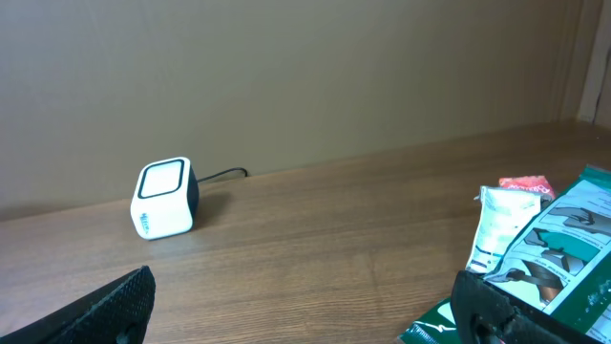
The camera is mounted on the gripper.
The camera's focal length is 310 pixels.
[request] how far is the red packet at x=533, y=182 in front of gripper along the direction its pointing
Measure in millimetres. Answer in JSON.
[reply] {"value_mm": 277}
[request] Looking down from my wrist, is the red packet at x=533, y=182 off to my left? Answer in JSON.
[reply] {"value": false}
